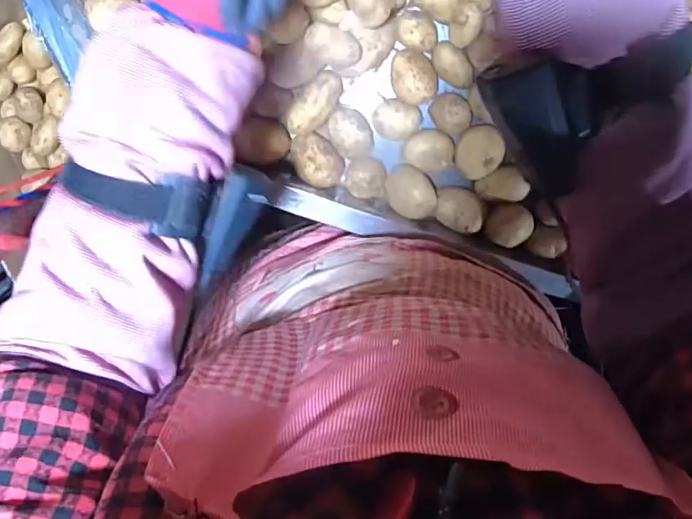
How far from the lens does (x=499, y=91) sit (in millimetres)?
215

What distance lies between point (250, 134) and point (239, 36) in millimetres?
214

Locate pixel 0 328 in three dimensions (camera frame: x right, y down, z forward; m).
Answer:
(-0.195, 0.047, 0.244)

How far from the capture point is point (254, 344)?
0.994ft

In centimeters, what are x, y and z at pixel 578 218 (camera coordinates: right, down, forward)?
(12.2, -1.8, 24.9)

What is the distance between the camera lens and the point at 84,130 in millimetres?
237

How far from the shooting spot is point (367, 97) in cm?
48.3

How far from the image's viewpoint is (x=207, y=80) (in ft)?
0.79

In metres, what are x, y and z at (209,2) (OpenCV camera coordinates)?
(-0.069, -0.127, 0.228)

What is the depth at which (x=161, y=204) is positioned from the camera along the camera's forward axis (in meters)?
0.27

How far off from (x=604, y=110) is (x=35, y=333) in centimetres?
31.4

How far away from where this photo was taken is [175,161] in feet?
0.83

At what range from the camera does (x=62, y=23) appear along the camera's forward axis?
42.6cm

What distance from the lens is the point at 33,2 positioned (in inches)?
16.66
